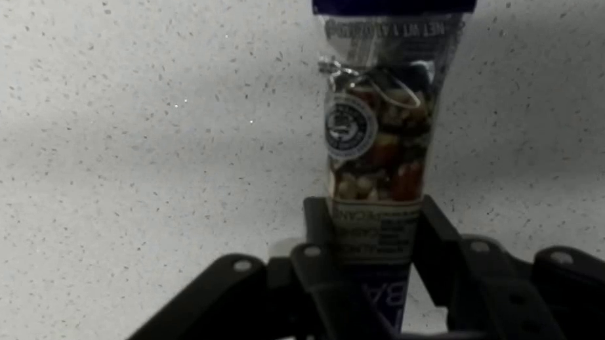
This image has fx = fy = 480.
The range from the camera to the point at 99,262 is 338 mm.
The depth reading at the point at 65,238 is 329 mm.
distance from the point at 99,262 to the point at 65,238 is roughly 29 mm
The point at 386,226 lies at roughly 147 mm from the camera.
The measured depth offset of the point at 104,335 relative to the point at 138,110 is 78 mm.
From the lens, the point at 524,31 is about 274 mm away.
